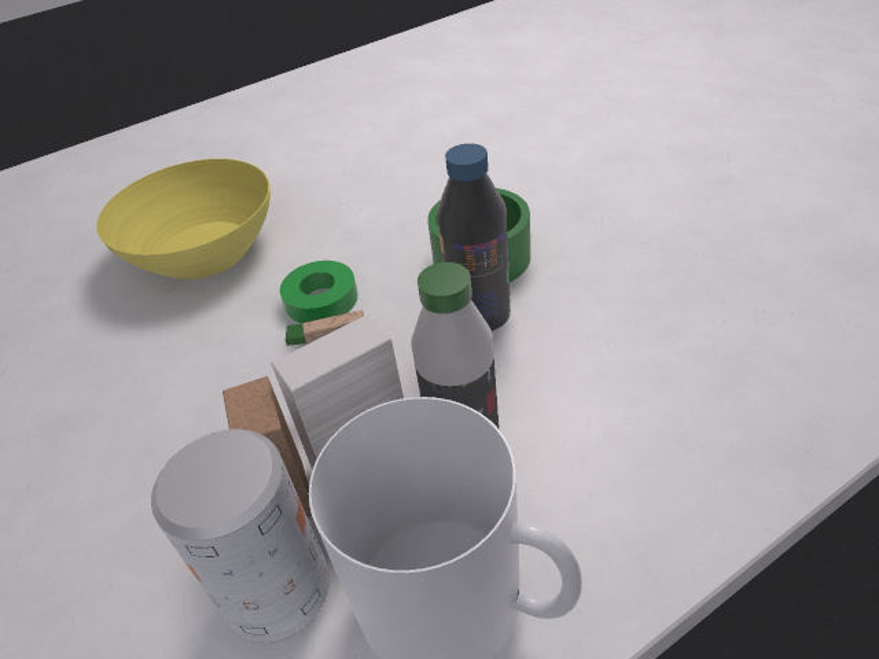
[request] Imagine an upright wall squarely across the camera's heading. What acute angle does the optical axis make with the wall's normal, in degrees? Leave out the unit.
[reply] 43
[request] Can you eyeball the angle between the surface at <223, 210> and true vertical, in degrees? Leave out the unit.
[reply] 42
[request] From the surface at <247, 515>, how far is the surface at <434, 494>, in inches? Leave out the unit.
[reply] 5.2
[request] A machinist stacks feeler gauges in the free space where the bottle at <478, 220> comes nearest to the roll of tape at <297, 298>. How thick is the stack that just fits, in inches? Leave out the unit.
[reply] 3.4
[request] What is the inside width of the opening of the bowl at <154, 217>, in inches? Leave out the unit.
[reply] 6.4
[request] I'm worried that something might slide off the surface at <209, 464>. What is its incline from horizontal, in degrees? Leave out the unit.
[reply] 0
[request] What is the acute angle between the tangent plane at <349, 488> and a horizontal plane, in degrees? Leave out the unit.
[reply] 90
